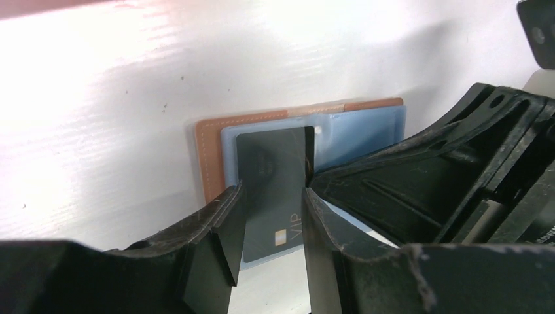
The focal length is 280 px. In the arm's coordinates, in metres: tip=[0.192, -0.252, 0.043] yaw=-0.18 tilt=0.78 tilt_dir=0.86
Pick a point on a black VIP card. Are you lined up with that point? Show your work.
Black VIP card: pixel (274, 152)
Spot straight below the gripper: (251, 176)
Error right in the image ~ 0.015 m
Error up in the image ~ 0.014 m
Image right, in the arm's axes = (cos(yaw), sin(yaw)) = (cos(-0.18), sin(-0.18)) = (0.984, -0.179)
Image up, in the arm's axes = (-sin(yaw), cos(yaw)) = (0.179, 0.984)
Move = error right * image right + error up * image up = 0.015 * (0.984, -0.179) + 0.014 * (0.179, 0.984) = (0.017, 0.011) m
Goal = tip + move = (0.192, -0.252) + (0.017, 0.011) = (0.209, -0.241) m
Length of the move = sqrt(0.017**2 + 0.011**2) = 0.02025 m
Lined up (within 0.02 m)? 0.02025 >= 0.02, so no
